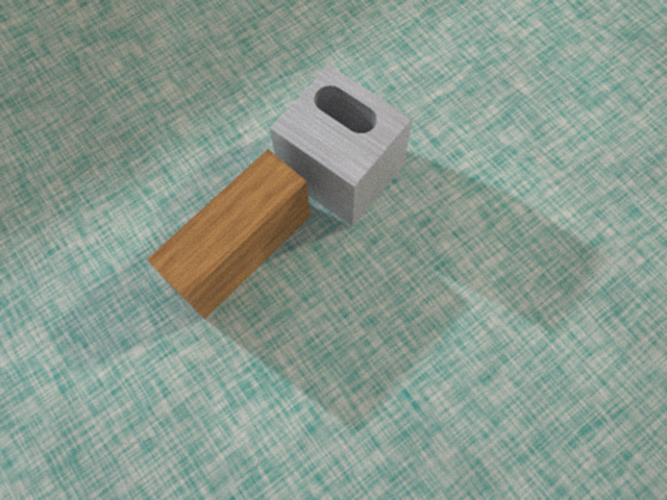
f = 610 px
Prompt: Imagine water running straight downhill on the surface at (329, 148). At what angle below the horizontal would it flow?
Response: 0 degrees

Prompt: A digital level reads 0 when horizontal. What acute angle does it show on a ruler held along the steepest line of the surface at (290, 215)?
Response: 90 degrees

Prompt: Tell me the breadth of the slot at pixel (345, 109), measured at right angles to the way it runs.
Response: 1.9 centimeters

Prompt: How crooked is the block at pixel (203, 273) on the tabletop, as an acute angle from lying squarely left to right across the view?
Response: 47 degrees

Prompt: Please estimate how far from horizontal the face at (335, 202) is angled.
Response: 90 degrees

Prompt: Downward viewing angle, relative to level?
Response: 69 degrees

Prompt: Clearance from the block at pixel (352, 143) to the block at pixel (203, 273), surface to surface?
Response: 0.8 centimeters

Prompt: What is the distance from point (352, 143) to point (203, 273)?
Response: 11.0 centimeters

